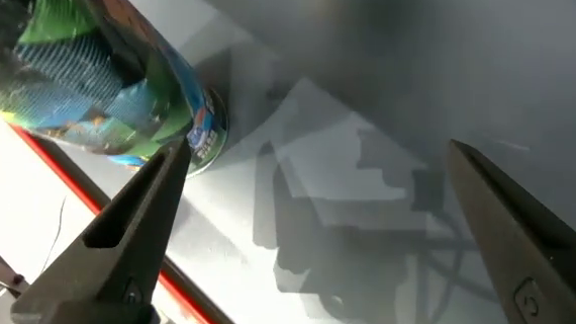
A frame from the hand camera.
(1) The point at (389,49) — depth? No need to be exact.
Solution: 23 centimeters
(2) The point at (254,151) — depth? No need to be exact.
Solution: 22 centimeters
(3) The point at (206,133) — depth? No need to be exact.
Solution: 19 centimeters
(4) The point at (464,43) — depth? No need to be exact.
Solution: 22 centimeters
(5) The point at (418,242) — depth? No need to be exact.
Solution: 20 centimeters
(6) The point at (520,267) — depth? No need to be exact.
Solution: 8 centimeters
